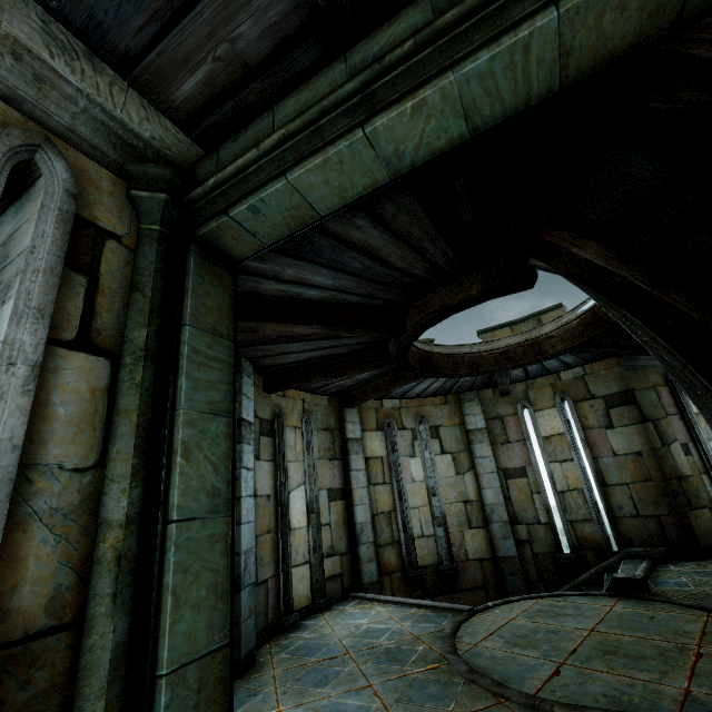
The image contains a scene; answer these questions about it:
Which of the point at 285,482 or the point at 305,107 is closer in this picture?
the point at 305,107

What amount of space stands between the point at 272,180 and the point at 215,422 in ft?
4.94

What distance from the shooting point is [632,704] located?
2926mm

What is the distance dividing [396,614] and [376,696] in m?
2.50

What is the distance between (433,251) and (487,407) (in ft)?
22.3

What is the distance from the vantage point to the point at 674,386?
325 inches

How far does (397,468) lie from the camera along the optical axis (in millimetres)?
8906

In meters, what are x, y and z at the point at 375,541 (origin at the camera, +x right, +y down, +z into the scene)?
(0.43, 4.13, 7.93)

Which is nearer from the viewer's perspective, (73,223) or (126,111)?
(73,223)

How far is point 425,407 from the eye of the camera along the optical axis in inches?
381

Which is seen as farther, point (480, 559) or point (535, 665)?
point (480, 559)

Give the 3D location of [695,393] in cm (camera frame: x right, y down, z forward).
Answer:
(341, 37, 357)

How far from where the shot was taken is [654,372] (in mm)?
8234

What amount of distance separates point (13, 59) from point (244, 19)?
1.17m

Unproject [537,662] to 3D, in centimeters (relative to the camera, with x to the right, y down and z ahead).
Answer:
(193, 325, 377)

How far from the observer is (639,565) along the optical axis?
6.66 metres

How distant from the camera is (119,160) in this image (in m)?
2.19

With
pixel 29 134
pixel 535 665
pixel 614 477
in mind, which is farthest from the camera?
pixel 614 477

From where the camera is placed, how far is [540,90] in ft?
5.86

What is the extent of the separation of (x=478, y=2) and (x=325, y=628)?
7151mm

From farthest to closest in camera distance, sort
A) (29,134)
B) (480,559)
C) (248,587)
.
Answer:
(480,559), (248,587), (29,134)

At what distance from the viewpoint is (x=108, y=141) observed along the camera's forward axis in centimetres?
215

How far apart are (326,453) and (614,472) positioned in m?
6.35
